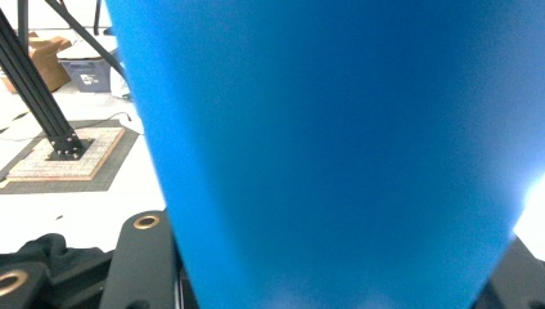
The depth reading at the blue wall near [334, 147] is 0.043 m.
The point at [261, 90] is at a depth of 0.039 m.
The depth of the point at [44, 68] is 1.627 m.
